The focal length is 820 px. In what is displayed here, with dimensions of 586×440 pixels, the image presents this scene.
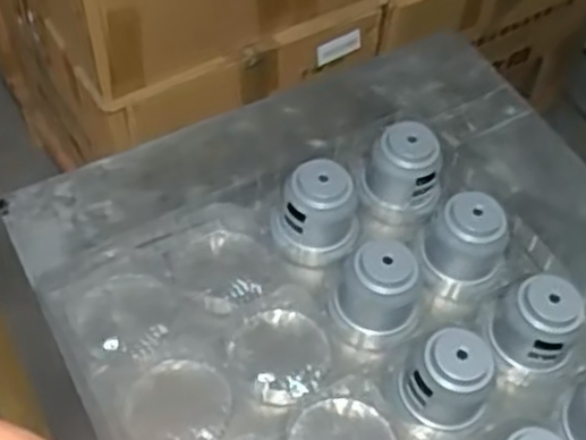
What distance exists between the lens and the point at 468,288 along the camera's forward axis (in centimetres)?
83.8

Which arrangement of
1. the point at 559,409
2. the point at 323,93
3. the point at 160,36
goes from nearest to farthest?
the point at 559,409 → the point at 323,93 → the point at 160,36

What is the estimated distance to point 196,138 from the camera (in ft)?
3.130

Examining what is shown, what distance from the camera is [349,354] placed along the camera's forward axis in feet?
2.576

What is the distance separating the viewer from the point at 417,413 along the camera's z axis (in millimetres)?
748

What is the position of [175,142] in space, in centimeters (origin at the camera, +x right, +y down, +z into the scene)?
(-13.7, -9.0, 95.0)

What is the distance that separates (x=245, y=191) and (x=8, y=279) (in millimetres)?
989

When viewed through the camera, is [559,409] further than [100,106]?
No

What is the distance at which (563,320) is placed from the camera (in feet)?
2.429

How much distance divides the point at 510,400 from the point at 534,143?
13.75 inches

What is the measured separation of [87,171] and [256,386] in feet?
1.084

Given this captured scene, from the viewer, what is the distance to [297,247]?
840 millimetres

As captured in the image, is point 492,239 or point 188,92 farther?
point 188,92

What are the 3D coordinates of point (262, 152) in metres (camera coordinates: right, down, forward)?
(-0.036, -0.080, 0.969)

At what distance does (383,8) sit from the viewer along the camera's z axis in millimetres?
1402

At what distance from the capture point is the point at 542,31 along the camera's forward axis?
1.755m

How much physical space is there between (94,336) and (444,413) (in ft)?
1.099

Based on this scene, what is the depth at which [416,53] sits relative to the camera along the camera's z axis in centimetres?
105.8

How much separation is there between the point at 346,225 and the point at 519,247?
0.181m

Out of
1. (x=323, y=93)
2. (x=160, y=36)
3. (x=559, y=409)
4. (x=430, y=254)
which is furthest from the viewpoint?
(x=160, y=36)

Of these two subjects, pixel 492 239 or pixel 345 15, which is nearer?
pixel 492 239

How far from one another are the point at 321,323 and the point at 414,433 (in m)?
0.138

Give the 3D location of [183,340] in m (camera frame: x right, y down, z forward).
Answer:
(-0.105, 0.116, 0.784)
